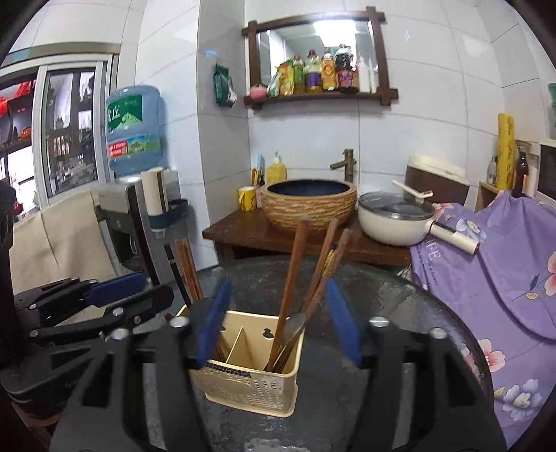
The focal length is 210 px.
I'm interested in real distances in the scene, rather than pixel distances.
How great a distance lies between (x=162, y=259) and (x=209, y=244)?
23.6 cm

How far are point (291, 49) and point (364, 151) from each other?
0.677 meters

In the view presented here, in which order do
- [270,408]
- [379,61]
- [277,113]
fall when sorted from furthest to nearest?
[277,113]
[379,61]
[270,408]

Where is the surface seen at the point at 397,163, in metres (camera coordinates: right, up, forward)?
(0.577, 0.292, 0.889)

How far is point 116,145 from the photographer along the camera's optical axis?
2.119 ft

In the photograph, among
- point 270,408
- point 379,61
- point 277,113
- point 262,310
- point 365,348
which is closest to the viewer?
point 365,348

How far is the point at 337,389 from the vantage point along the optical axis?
24.2 cm

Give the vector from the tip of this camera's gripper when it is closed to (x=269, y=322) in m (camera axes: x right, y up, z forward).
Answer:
(-0.010, -0.071, 0.087)

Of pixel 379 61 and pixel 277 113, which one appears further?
pixel 277 113

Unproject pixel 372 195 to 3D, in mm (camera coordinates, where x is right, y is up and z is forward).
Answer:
(356, 109, 743)

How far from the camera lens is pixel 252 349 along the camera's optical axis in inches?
9.19

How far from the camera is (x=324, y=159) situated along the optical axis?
3.346 feet

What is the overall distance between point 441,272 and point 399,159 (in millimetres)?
598

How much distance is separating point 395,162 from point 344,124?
0.308 m

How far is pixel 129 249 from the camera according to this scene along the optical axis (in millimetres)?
855

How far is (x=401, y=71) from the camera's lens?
0.699 metres

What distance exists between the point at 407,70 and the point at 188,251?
115.3 centimetres

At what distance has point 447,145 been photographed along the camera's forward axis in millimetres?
745

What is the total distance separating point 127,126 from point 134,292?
81.1 centimetres

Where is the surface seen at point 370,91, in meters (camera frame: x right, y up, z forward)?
(0.413, 0.587, 0.750)

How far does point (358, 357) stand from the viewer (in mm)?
64

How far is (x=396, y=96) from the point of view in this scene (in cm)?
73.6

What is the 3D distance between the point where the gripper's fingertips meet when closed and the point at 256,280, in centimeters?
42.4

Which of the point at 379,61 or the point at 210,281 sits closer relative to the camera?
the point at 210,281

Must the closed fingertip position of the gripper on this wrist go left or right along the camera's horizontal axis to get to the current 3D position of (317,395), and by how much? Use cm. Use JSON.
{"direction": "right", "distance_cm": 5.8}

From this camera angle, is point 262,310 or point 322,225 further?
point 322,225

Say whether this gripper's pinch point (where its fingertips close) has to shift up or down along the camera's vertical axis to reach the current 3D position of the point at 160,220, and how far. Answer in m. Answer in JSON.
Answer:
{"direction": "up", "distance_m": 0.052}
